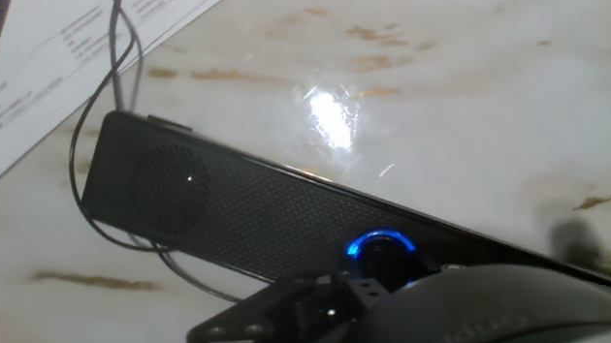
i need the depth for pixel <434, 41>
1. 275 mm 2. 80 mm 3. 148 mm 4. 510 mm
1
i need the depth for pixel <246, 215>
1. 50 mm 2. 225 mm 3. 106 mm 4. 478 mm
2
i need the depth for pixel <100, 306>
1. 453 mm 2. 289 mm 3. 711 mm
2
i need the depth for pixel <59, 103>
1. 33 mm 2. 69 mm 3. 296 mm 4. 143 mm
3
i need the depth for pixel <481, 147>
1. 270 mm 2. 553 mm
1
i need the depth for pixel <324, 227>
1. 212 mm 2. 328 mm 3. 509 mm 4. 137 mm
1
